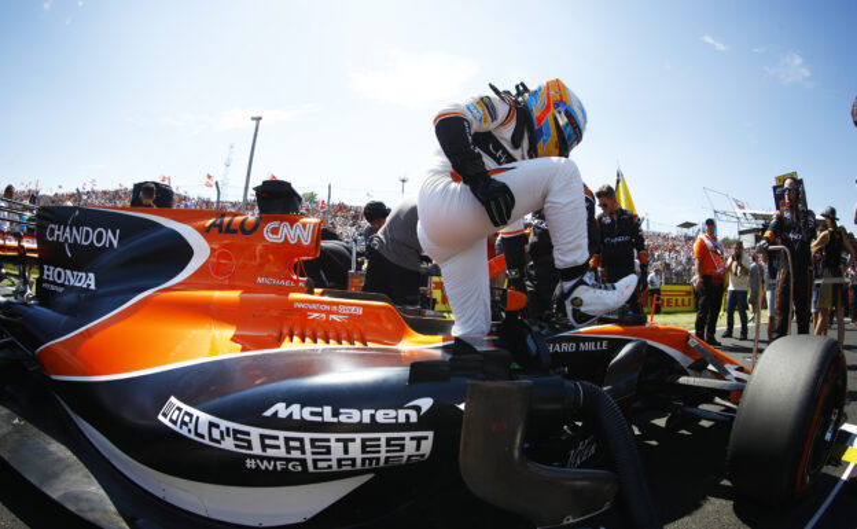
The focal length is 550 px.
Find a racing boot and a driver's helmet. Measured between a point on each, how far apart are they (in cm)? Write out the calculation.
Racing boot: pixel (595, 297), depth ≈ 186.4 cm
Driver's helmet: pixel (556, 118), depth ≈ 220.6 cm
Gap across the image ≈ 69.5 cm
Depth gap = 220.6 - 186.4 = 34.2 cm
Straight-line distance = √(gap across the image² + depth gap²) = √(69.5² + 34.2²) = 77.5 cm
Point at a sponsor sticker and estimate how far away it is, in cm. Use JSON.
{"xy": [295, 444], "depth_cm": 130.9}
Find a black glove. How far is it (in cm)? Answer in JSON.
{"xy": [493, 198], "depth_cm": 172.8}
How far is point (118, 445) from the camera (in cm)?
145.9
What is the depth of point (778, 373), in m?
1.66
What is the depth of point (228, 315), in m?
1.73
